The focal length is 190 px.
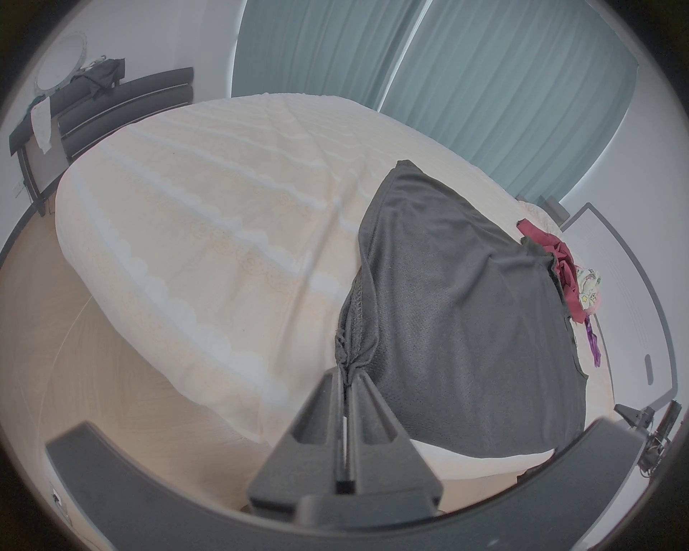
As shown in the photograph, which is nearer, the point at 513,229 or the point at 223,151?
the point at 223,151

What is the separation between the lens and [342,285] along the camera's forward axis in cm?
13.9

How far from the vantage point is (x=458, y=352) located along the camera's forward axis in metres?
0.123

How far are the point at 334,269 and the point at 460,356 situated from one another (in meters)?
0.120

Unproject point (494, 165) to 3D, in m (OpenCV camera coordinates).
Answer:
(1.227, -0.899, 1.118)

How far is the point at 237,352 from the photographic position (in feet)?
0.310

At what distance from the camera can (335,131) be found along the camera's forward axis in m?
0.363

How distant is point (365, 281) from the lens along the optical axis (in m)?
0.127

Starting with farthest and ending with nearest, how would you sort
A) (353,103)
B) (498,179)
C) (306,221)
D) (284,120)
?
(498,179) > (353,103) > (284,120) > (306,221)

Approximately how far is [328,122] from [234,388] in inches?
22.10

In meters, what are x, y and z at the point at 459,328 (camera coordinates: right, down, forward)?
(0.096, 0.043, 0.135)

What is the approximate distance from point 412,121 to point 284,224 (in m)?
1.627

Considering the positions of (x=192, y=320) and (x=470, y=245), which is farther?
(x=470, y=245)

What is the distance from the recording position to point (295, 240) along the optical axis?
15.0cm

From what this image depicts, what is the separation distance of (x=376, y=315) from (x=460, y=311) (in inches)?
3.50

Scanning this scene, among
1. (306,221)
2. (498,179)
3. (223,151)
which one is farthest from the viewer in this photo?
(498,179)

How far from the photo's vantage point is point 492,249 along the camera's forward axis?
0.234 metres

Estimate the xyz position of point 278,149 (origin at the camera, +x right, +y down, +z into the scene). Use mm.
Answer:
(-97, -187, 236)

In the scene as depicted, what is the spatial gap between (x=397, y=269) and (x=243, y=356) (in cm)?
12.7

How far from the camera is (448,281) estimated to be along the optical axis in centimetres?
16.0

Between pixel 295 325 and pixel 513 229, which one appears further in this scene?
pixel 513 229

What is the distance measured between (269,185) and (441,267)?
0.195 metres

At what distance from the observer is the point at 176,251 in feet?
0.359
